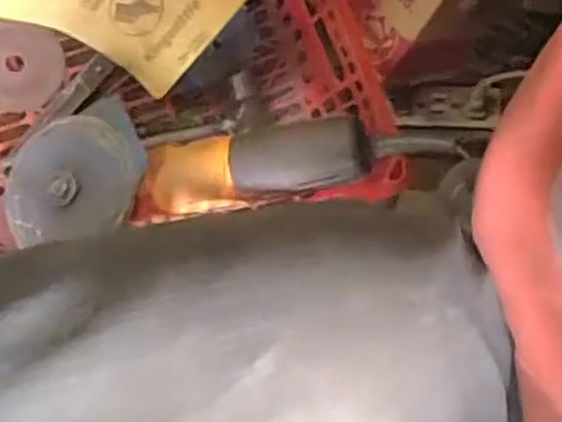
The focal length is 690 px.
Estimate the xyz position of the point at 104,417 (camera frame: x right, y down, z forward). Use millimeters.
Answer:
(-39, 46, 152)

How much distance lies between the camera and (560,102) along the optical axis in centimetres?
23.8

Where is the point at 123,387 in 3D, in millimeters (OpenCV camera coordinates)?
(-36, 41, 158)

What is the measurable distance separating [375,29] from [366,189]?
0.14 meters

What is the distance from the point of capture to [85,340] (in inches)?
6.24

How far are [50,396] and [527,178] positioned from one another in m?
0.19

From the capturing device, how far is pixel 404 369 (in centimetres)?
22.6

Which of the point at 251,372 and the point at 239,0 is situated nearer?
the point at 251,372

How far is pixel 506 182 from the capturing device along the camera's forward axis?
26.5 centimetres

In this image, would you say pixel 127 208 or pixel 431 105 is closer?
pixel 127 208

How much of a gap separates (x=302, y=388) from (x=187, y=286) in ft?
0.14

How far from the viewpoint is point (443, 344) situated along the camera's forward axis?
0.25 m

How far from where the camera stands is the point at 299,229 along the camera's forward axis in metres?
0.24

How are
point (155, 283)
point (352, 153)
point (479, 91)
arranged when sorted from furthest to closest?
point (479, 91), point (352, 153), point (155, 283)

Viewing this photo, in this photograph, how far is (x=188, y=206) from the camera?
0.56m

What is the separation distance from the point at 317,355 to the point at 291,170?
34.0cm

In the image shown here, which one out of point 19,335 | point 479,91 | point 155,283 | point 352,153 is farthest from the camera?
point 479,91

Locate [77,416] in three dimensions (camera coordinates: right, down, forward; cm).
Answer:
(-4.4, 4.4, 14.8)

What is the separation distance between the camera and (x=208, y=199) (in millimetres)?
548

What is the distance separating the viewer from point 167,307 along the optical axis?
0.579ft

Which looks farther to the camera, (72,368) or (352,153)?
(352,153)

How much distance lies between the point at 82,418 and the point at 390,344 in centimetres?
10.7
